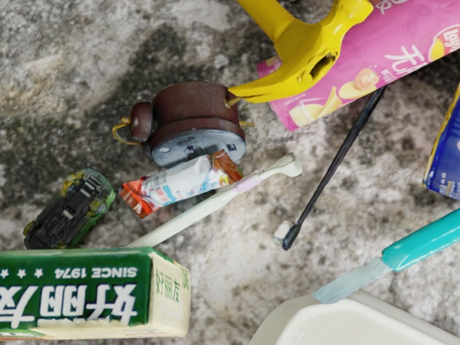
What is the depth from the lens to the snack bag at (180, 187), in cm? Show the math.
Opposite edges: (126, 203), (235, 163)
Actual size parallel to the image plane ≈ 10.1 cm
Apparent size = √((235 − 126)² + (203 − 163)²) = 116 px
Focal length ≈ 730 px
Distance from the camera = focal length × actual size / apparent size = 730 × 10.1 / 116 = 63.6 cm
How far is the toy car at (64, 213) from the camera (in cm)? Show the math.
Opposite edges: (97, 171), (29, 249)
Actual size parallel to the image plane ≈ 9.2 cm
Apparent size = √((97 − 29)² + (249 − 171)²) = 103 px
Distance from the camera = focal length × actual size / apparent size = 730 × 9.2 / 103 = 65.2 cm
